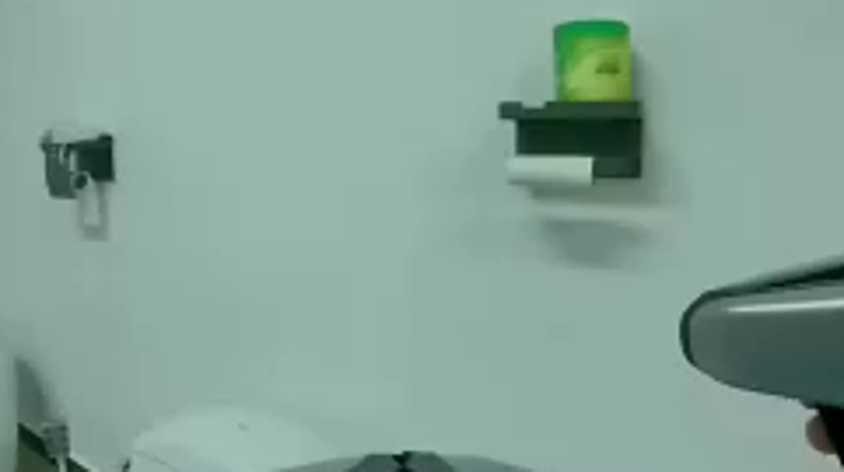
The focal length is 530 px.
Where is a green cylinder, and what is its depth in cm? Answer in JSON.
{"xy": [597, 47], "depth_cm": 58.4}
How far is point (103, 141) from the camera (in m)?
1.198
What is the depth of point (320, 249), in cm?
91.8
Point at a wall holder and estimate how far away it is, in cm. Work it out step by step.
Pixel: (541, 138)
Edge pixels: (516, 141), (639, 141)
Span in pixels = 639 - 516 = 123 px
Actual span ≈ 16.6 cm
Depth = focal length · actual span / span in pixels = 530 · 16.6 / 123 = 71.5 cm
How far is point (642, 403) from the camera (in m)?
0.674
